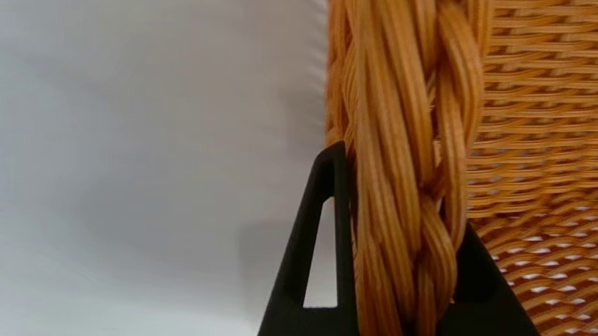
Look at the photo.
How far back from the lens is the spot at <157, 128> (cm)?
Approximately 15.1 centimetres

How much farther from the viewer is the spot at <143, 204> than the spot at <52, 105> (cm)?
Approximately 2.1 centimetres

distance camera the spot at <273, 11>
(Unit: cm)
Approximately 14.7 centimetres

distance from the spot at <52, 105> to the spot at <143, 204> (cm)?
Approximately 4.1 centimetres

